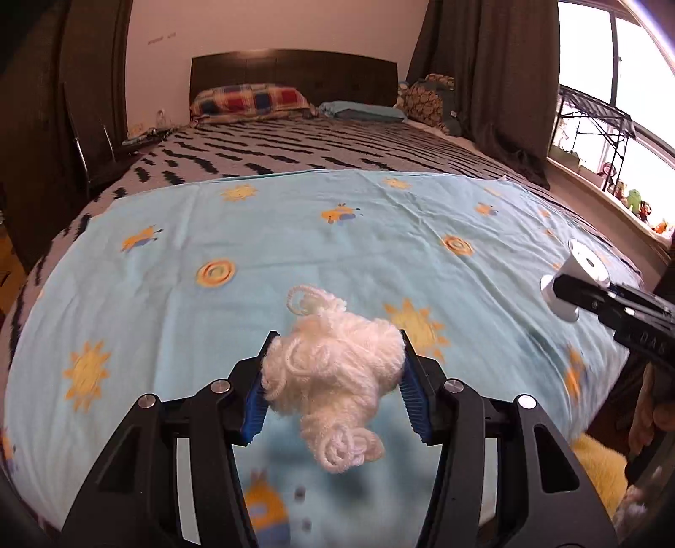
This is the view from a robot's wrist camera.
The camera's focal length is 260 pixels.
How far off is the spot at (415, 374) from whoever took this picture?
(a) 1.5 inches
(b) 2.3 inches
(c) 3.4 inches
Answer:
c
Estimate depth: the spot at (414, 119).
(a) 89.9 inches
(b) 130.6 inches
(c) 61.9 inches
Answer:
c
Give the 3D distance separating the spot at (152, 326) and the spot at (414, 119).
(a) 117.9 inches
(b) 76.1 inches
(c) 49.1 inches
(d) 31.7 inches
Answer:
b
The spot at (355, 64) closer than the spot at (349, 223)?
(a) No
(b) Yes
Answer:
a
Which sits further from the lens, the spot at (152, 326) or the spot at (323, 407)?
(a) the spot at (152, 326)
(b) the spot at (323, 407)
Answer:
a
